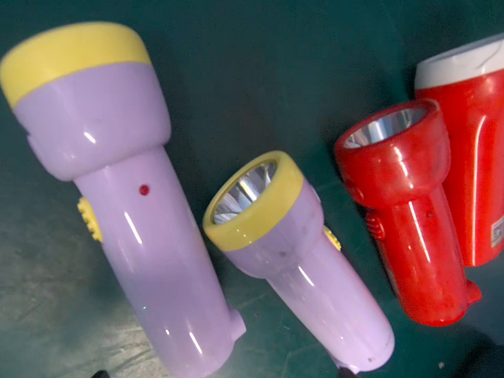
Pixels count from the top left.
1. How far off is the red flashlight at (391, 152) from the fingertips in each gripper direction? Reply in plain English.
Looks like 69 mm right, 61 mm up and 46 mm forward.
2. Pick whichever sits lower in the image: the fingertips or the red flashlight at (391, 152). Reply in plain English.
In the image, the fingertips appear lower than the red flashlight at (391, 152).
